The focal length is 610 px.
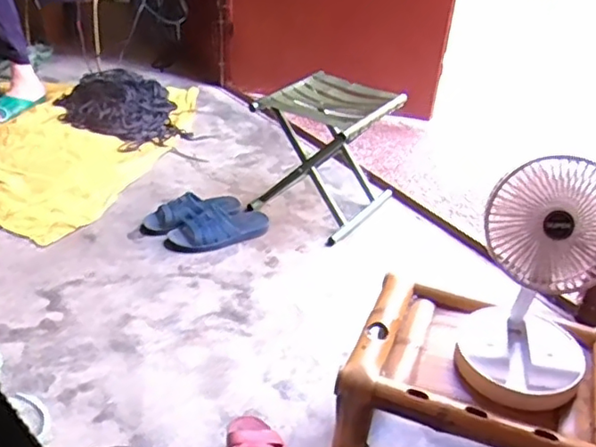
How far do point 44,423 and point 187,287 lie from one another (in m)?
0.411

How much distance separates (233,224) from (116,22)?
119.8 cm

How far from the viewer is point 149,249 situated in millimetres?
1415

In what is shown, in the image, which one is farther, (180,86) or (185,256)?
(180,86)

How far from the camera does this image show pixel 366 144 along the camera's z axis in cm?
202.3

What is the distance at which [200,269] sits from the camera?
136.4 cm

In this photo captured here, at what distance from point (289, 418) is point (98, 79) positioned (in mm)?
1498

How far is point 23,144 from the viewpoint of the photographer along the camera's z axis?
185.5 centimetres

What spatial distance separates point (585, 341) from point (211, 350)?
650 millimetres

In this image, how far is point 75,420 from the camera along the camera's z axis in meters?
1.009

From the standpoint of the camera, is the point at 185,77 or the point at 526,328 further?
the point at 185,77

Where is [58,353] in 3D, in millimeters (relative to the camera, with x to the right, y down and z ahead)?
(-446, 243, 1130)

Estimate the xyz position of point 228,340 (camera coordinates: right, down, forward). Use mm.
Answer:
(-134, 226, 1169)

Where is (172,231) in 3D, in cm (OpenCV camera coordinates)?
(-30.0, 2.0, 144.8)

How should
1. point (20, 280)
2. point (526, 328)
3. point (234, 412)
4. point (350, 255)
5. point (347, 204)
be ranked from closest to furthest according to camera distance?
point (526, 328)
point (234, 412)
point (20, 280)
point (350, 255)
point (347, 204)

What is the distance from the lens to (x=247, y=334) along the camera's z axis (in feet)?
3.905

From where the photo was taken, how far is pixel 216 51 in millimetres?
2251

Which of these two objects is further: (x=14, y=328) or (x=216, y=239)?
(x=216, y=239)

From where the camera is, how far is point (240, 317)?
1.229 m

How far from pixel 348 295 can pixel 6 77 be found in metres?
1.599

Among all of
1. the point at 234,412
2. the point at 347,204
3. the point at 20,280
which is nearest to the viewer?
the point at 234,412

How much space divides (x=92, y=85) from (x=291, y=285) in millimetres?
1184

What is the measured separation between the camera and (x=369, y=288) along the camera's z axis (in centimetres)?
129.9
